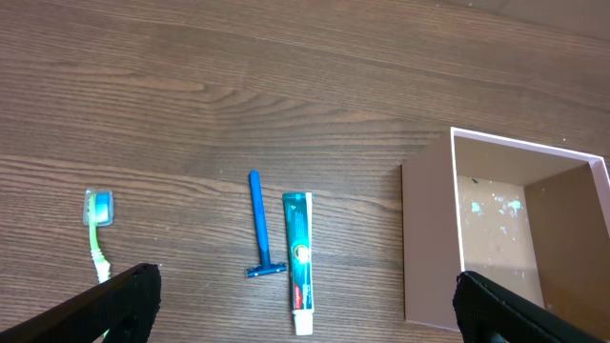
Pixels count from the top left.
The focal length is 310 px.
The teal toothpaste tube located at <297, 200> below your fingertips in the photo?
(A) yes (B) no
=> B
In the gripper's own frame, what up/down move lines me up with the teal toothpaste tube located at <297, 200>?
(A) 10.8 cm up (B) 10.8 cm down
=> B
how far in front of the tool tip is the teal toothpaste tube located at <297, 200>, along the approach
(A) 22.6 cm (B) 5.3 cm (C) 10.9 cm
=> A
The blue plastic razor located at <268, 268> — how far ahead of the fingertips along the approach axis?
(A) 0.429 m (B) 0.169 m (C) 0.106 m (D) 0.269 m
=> B
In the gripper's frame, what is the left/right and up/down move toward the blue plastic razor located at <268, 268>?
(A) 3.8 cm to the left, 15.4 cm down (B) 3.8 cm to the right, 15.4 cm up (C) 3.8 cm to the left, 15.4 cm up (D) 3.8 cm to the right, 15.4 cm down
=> A
